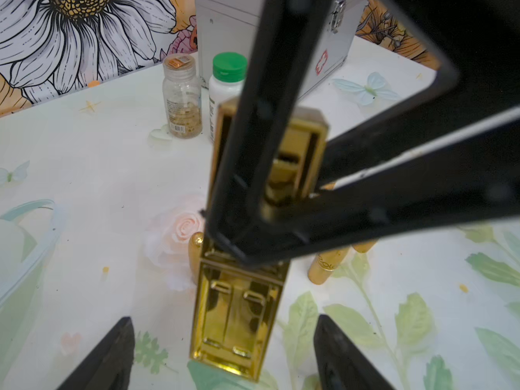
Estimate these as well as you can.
Aligning the claw with the green-capped white bottle located at (227, 74) in the gripper's own frame takes 0.00 m left and 0.06 m up.
The fingertips would come level with the green-capped white bottle located at (227, 74) after a forward move of 0.25 m.
